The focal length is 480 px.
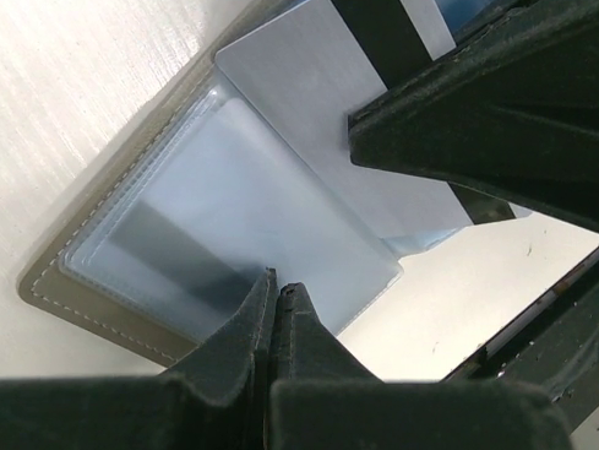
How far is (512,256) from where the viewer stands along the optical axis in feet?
0.729

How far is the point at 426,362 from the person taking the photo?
221mm

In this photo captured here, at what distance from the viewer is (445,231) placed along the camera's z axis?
0.529 ft

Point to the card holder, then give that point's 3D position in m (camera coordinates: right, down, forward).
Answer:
(72, 291), at (-0.060, 0.018, 0.127)

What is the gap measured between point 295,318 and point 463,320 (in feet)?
0.460

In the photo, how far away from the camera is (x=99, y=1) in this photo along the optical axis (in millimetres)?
109

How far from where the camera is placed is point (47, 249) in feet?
0.402

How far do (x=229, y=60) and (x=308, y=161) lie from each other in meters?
0.035

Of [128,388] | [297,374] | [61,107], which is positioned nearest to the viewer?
[128,388]

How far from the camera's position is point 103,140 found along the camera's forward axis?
0.120 meters

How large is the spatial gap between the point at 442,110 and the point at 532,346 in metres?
0.212

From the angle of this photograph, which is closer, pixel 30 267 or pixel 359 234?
pixel 30 267

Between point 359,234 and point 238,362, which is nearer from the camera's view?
point 238,362

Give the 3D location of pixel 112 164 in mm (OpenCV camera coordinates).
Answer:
(-48, -15, 123)

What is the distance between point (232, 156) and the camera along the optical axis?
130 mm

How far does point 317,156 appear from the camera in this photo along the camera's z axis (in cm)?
13.7

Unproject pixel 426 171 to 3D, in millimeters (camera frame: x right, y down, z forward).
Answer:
(33, -14, 124)
